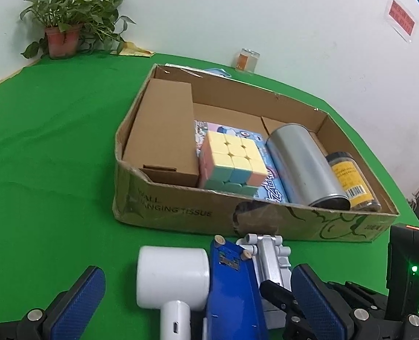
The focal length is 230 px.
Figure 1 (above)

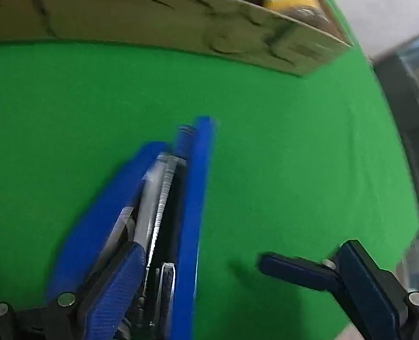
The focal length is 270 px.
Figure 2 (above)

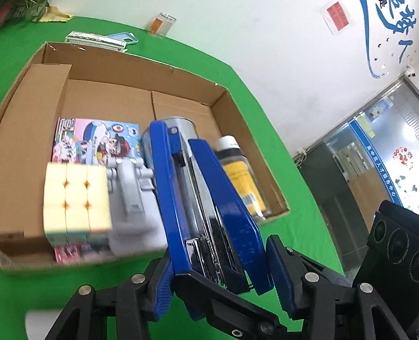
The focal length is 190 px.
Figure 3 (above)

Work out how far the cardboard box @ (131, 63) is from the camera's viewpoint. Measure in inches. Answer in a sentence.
Relative to the camera, the cardboard box @ (131, 63) sits at a depth of 12.5 in.

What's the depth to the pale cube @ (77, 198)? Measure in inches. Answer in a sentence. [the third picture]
Relative to the camera, the pale cube @ (77, 198) sits at a depth of 4.8 in.

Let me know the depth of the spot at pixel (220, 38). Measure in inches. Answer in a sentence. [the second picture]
From the look of it, the spot at pixel (220, 38) is 7.7 in from the camera.

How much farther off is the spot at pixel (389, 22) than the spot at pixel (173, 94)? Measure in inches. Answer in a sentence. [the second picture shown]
The distance from the camera to the spot at pixel (389, 22) minus the distance to the spot at pixel (173, 94) comes out to 54.8 in.

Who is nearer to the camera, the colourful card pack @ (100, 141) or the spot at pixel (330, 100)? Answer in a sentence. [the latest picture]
Of the colourful card pack @ (100, 141) and the spot at pixel (330, 100), nearest the camera position is the colourful card pack @ (100, 141).

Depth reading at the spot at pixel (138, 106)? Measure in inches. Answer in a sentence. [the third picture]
Seen from the camera, the spot at pixel (138, 106) lies at a depth of 13.8 in.

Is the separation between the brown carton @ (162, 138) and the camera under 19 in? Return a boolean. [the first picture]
true

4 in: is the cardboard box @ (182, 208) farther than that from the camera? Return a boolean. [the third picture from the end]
true

